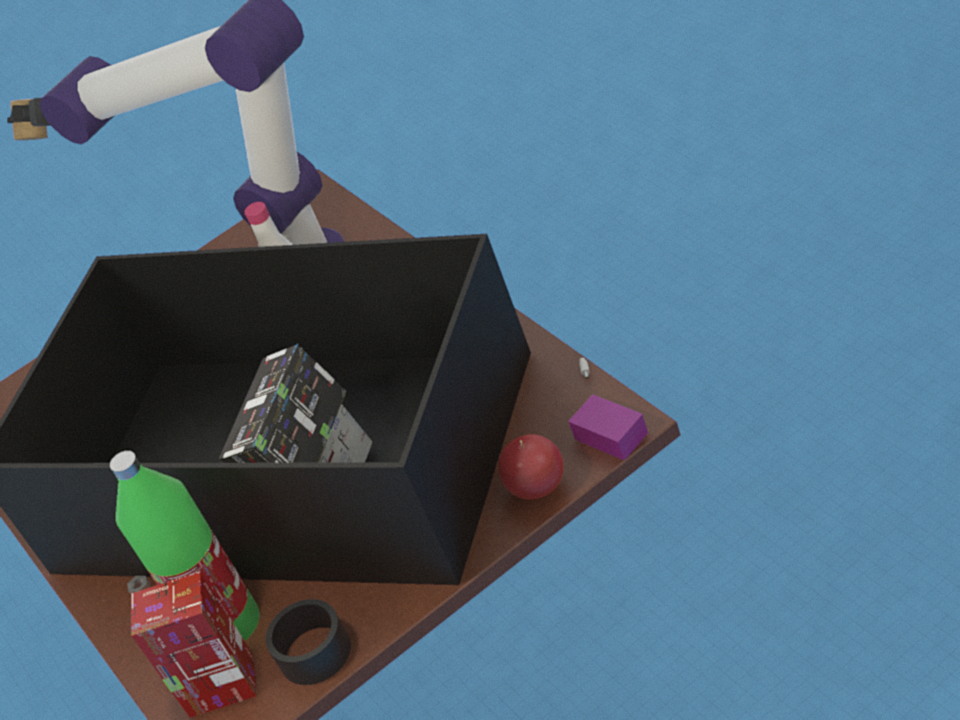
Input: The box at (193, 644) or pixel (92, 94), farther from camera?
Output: pixel (92, 94)
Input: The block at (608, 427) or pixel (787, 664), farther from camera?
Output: pixel (787, 664)
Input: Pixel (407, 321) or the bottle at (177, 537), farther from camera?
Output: pixel (407, 321)
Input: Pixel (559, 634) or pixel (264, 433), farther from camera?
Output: pixel (559, 634)
